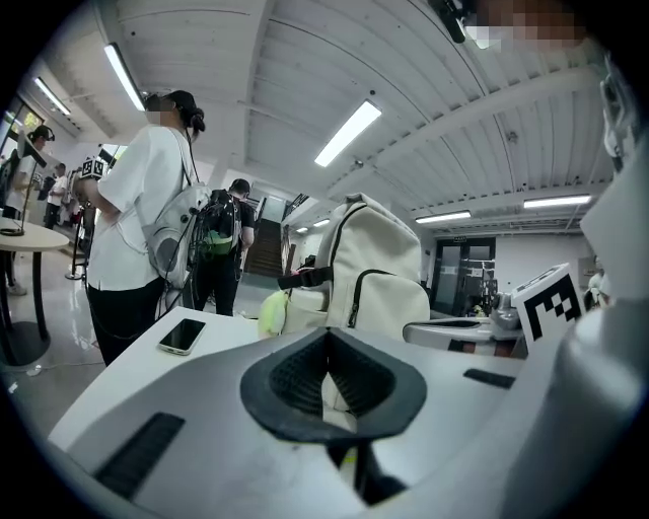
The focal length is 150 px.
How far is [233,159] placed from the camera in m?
2.59

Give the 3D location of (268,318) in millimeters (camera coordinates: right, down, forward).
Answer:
(-102, 114, 252)

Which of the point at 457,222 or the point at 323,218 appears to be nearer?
the point at 457,222

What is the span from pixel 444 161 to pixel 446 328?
2.76 m

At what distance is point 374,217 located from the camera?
307 millimetres

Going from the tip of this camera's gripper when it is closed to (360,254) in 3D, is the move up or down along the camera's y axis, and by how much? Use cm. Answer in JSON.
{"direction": "up", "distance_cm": 5.3}

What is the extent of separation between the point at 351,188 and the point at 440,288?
13.470 feet

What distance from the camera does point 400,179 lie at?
101.55 inches

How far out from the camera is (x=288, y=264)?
5077 millimetres

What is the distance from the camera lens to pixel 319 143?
2.15 m

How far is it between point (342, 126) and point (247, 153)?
222.1cm

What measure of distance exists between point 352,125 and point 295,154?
159.3 cm

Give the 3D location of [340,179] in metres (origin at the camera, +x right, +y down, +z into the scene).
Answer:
(0.318, -1.628, 3.115)

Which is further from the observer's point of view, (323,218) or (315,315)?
(323,218)

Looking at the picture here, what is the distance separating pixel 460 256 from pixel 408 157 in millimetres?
3711

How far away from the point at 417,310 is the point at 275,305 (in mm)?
304

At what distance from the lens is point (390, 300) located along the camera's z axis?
27.5 centimetres

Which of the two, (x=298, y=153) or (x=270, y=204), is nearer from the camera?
(x=298, y=153)

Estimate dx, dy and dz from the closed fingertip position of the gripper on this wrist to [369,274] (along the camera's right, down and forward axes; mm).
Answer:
(72, -18, 162)

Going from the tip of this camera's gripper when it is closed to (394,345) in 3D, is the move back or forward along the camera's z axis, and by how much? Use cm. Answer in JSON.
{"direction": "back", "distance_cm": 3.5}

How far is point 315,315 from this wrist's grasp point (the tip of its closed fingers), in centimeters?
15.6

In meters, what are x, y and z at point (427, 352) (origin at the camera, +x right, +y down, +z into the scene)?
(0.052, 0.050, 0.062)

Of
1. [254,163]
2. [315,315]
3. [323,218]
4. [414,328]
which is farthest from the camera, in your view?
[323,218]

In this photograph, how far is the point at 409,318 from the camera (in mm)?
287

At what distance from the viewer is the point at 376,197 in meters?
3.41

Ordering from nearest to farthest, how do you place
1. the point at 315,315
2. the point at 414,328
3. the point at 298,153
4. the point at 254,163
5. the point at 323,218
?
1. the point at 414,328
2. the point at 315,315
3. the point at 298,153
4. the point at 254,163
5. the point at 323,218

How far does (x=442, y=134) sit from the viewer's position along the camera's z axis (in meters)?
1.21
